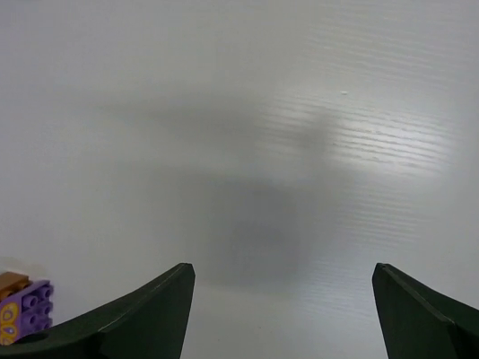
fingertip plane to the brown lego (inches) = 2.6
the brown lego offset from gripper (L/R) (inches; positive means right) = -8.8
